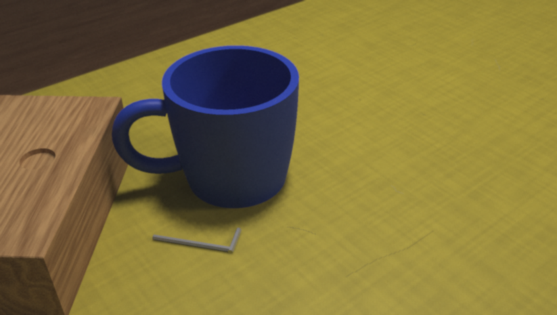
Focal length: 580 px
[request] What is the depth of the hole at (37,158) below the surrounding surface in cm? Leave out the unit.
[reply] 0.3
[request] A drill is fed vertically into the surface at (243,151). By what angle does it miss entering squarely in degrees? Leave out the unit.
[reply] 86
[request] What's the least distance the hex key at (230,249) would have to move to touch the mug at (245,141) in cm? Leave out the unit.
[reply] 1.9
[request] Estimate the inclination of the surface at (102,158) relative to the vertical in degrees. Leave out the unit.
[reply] 0
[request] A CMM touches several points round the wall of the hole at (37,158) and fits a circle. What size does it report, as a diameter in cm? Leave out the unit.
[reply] 1.9
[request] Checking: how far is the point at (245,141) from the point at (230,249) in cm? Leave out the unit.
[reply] 6.2
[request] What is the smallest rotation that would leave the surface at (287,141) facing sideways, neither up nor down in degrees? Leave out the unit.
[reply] 5
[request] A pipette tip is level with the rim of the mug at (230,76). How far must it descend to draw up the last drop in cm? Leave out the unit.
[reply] 6.6
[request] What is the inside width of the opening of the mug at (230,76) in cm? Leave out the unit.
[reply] 7.0
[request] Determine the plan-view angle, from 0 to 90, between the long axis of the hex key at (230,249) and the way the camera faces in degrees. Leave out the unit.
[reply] 77
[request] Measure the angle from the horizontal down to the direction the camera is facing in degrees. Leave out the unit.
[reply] 38
